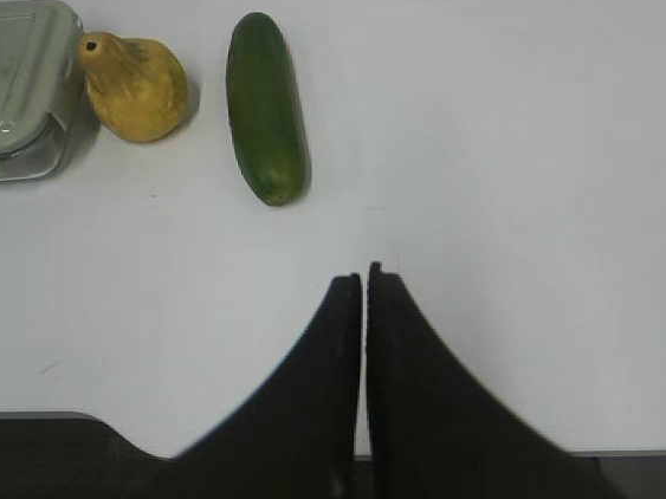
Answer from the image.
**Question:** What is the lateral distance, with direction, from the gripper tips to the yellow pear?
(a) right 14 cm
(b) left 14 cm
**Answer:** (b)

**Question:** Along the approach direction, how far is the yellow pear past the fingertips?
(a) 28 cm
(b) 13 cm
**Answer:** (a)

